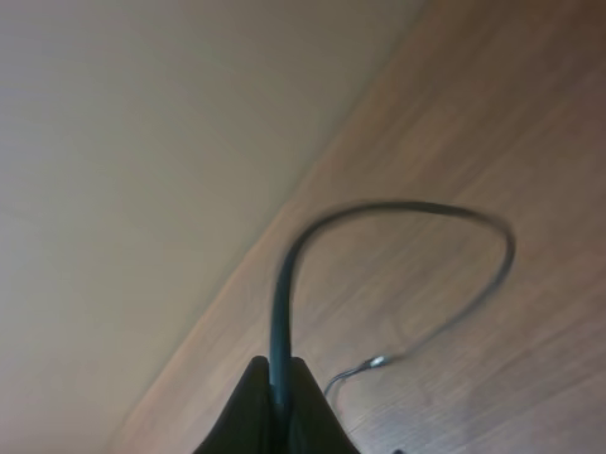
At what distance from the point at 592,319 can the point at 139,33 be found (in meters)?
0.501

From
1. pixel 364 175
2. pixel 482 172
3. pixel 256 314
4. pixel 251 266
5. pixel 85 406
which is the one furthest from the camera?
pixel 85 406

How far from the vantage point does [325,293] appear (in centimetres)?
47.1

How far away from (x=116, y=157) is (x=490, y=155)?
453 mm

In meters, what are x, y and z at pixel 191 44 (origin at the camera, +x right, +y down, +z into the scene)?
(-0.133, -0.217, 0.478)

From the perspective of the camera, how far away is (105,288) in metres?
0.670

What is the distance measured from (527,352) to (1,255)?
682mm

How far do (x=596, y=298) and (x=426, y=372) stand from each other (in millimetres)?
131

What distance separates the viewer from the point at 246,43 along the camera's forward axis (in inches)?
19.38

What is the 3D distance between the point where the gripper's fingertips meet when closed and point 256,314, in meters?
0.499

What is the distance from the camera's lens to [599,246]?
0.865 ft

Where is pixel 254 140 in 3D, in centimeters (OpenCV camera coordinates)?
(-6.9, -12.2, 57.3)

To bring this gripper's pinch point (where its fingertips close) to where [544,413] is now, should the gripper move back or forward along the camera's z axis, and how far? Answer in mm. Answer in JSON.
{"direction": "forward", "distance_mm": 160}

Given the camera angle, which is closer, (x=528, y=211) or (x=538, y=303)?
(x=538, y=303)

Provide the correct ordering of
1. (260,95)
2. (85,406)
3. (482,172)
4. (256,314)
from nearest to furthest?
(482,172), (260,95), (256,314), (85,406)

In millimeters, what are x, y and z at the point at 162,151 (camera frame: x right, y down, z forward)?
(-193, -103, 551)

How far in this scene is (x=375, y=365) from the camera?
37.4cm

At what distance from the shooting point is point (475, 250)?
0.334m

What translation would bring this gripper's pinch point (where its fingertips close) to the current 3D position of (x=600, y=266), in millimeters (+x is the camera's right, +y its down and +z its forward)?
(187, -10, 164)

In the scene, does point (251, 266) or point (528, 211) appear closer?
point (528, 211)

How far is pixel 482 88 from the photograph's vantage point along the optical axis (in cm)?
38.5

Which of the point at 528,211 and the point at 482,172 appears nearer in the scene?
the point at 528,211

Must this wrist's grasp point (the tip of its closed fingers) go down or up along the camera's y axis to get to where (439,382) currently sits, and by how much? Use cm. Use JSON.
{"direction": "down", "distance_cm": 8.4}

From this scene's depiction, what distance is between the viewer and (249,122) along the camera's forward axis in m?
0.554

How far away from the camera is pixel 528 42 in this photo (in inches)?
14.21

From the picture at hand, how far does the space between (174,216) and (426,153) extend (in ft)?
1.251

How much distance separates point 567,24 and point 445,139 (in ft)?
0.415
